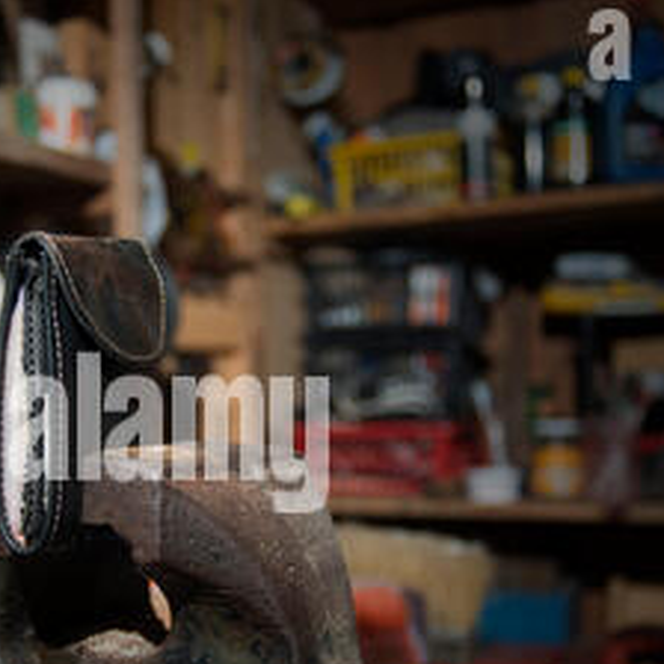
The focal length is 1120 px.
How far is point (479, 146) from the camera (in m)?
2.316
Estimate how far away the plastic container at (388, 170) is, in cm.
243.8
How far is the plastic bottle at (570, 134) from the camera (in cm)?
226.2
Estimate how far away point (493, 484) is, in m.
2.344
